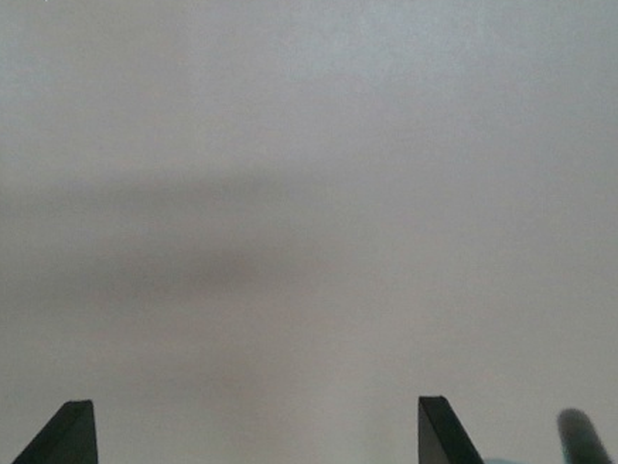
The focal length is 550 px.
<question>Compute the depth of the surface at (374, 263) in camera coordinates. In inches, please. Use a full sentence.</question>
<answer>The surface at (374, 263) sits 26.0 in from the camera.</answer>
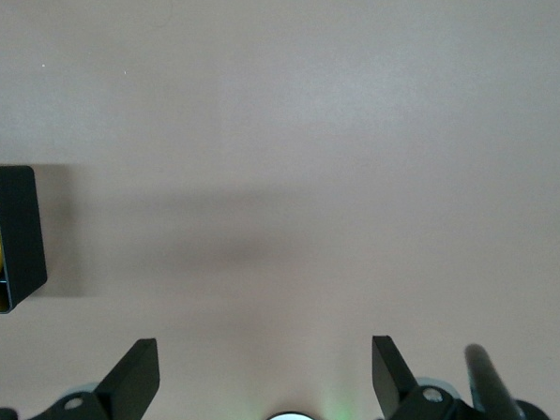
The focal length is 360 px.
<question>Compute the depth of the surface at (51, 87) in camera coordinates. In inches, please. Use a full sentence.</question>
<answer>The surface at (51, 87) sits 24.4 in from the camera.</answer>
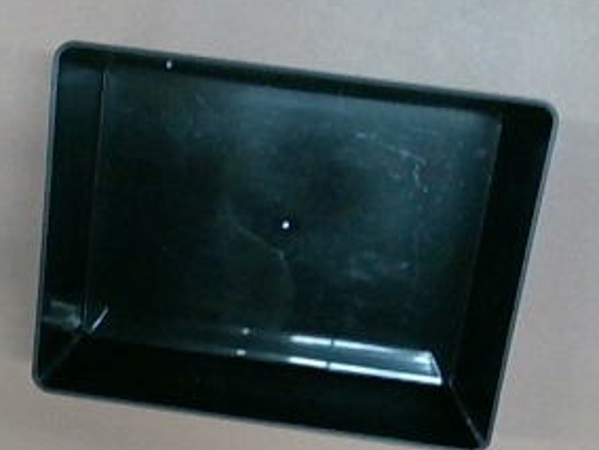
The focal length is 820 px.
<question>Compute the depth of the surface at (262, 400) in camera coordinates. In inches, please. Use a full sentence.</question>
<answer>The surface at (262, 400) sits 23.1 in from the camera.</answer>
